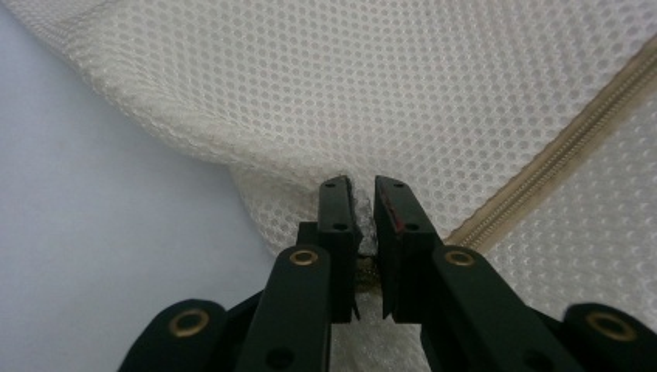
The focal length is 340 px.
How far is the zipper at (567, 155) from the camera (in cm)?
16.5
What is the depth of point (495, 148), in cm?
15.9
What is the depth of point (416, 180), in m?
0.16
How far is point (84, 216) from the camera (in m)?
0.15
